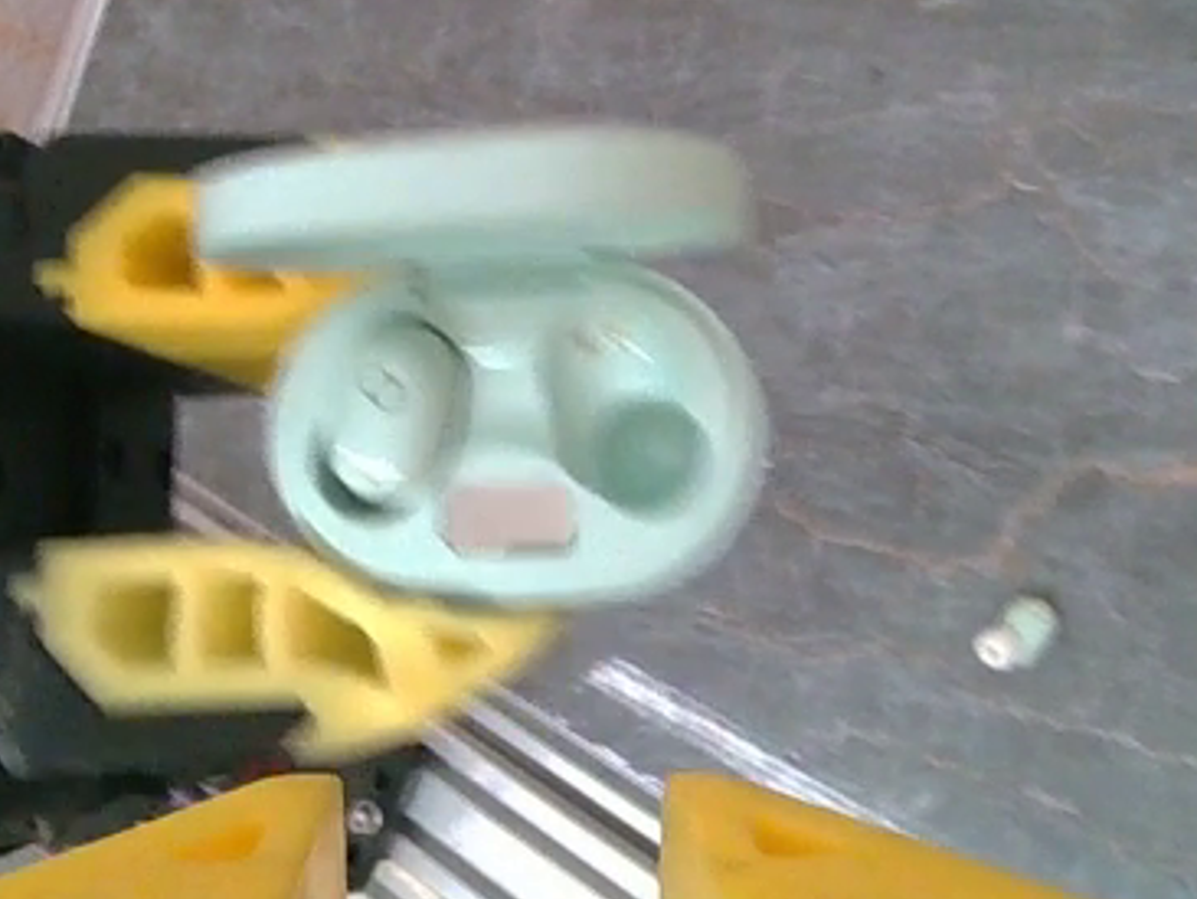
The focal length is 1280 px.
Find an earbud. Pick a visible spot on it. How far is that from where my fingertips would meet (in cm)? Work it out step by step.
Where the fingertips would meet: at (505, 832), depth ≈ 9.3 cm
Earbud: at (397, 420), depth ≈ 15.5 cm
Forward = object depth - fingertip depth = 15.5 - 9.3 = 6.2 cm
Right of the fingertips ≈ -1.3 cm
Down from the fingertips ≈ -2.7 cm
Straight-line distance = √(forward² + right² + down²) = √(6.2² + (-1.3)² + (-2.7)²) = 6.9 cm
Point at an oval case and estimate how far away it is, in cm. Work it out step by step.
Position in the image: (606, 426)
Edge pixels: (273, 386), (739, 352)
Size in the image = √((739 - 273)² + (386 - 352)²) = 467 px
Actual size ≈ 5.7 cm
Distance = focal length × actual size / size in the image = 1280 × 5.7 / 467 = 15.6 cm
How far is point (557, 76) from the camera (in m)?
0.50
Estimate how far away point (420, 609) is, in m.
0.15
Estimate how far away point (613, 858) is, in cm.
46.5
